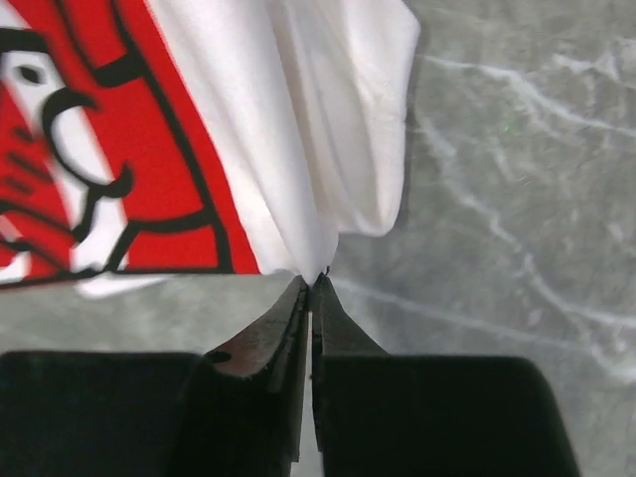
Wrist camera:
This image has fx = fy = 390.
Is pixel (335,345) out past 41 millimetres from the camera? Write 1 for yes and 0 for no.
1
How far from the camera would you say pixel (19,48) is in millimeters?
161
Looking at this photo, what's the depth of pixel (326,289) in millimeters?
129
Out of pixel (572,177) and pixel (595,376), which is closer in?
pixel (572,177)
Depth reading at pixel (537,273) in millimeters?
167
300 millimetres: is pixel (58,103) farther than that from the camera? Write 1 for yes and 0 for no.
0
